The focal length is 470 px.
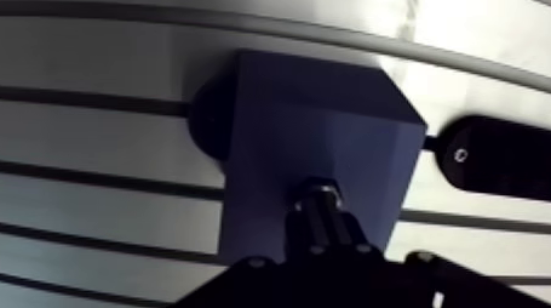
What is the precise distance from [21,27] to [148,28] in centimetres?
7.1

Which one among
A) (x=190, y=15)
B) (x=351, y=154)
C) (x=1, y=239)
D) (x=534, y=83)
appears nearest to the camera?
(x=351, y=154)

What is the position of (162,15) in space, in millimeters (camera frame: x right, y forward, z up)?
(-55, 221, 70)

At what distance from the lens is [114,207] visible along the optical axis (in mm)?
268

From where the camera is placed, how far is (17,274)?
0.293 meters

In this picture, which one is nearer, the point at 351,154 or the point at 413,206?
the point at 351,154

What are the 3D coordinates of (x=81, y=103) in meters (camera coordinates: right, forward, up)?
(-0.106, 0.239, 0.028)

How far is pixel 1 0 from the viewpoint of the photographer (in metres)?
0.208

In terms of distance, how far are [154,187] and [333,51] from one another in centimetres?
12.8

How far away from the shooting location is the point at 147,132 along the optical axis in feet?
0.805

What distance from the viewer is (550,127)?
0.831 feet

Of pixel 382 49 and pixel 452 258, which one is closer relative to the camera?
pixel 382 49

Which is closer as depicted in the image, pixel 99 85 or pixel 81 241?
pixel 99 85

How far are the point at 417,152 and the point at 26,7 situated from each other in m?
0.205

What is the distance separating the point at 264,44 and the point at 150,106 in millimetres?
70

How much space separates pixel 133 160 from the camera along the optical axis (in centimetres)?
25.3

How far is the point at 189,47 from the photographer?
225mm

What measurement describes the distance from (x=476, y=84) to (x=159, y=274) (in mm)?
230

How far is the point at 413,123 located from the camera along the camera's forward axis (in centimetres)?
17.4

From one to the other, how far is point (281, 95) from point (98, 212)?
156 mm

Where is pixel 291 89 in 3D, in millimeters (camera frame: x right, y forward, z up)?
(6, 183, 26)

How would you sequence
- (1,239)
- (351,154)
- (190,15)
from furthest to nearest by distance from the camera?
(1,239), (190,15), (351,154)

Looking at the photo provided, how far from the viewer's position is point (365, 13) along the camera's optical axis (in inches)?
8.64
